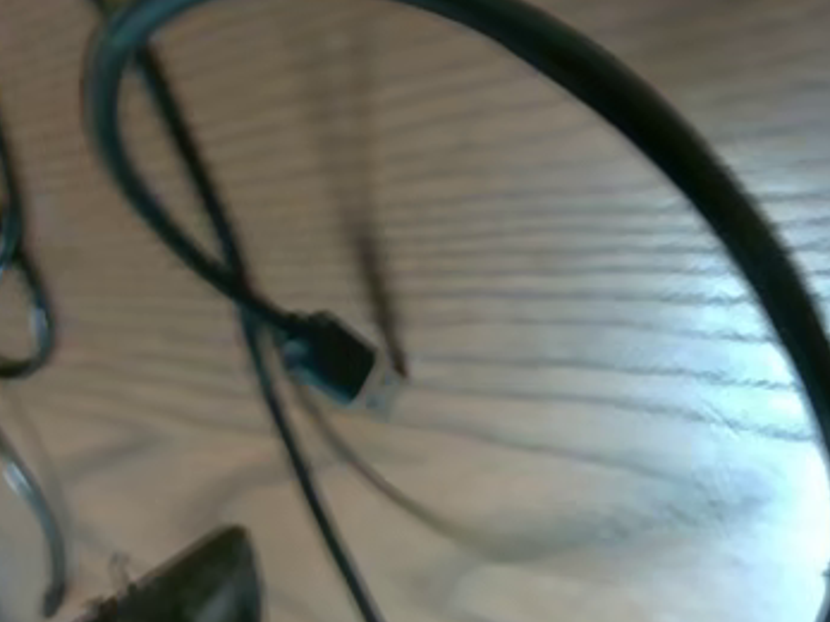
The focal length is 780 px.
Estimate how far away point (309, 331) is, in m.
0.179
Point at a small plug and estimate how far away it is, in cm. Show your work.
Pixel: (333, 362)
Edges: (292, 330), (389, 404)
Size in the image = sqrt((389 - 292)**2 + (404 - 330)**2) = 122 px
True size ~ 3.0 cm
Distance from the camera = focal length * true size / size in the image = 780 * 3.0 / 122 = 19.2 cm
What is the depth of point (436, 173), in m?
0.157
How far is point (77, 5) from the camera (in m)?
0.185
